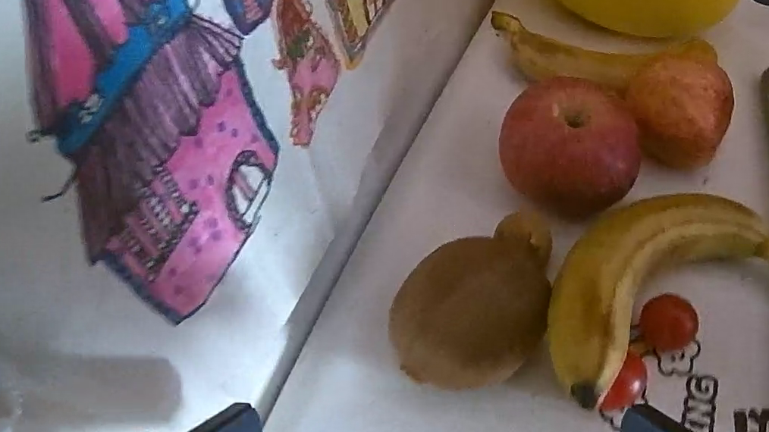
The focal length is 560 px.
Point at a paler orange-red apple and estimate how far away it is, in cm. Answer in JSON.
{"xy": [684, 110], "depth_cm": 25.8}
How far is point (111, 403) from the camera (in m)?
0.137
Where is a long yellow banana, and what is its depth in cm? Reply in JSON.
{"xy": [632, 269], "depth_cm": 21.7}
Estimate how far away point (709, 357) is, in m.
0.230
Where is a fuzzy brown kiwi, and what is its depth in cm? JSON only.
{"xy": [469, 313], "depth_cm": 20.4}
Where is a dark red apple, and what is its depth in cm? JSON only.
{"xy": [569, 146], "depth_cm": 24.8}
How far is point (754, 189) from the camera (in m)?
0.288
